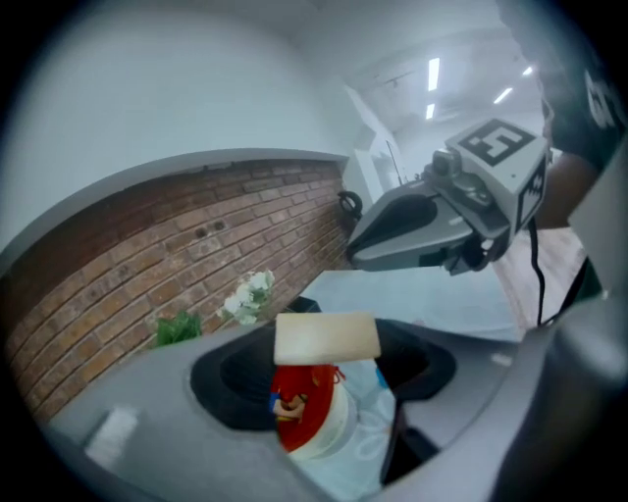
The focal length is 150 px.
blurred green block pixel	Not in this picture.
